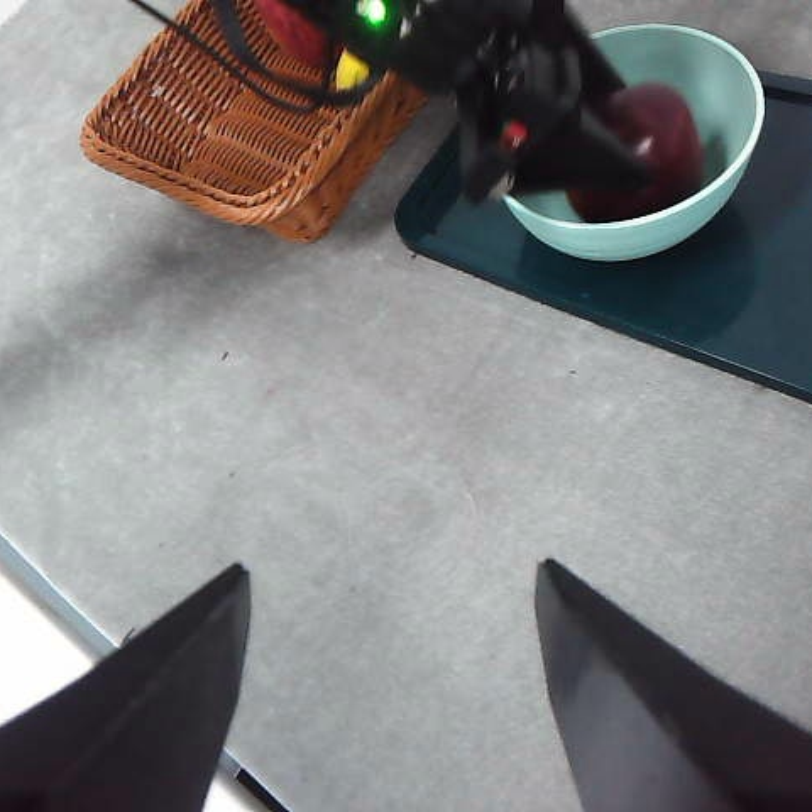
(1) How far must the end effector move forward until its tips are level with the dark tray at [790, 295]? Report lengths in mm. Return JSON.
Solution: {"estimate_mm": 227}
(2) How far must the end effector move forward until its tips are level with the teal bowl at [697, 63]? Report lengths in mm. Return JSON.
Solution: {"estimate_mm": 284}
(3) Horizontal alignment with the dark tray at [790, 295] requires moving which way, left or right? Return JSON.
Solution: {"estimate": "right"}
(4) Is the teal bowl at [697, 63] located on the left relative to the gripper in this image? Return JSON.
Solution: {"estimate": false}
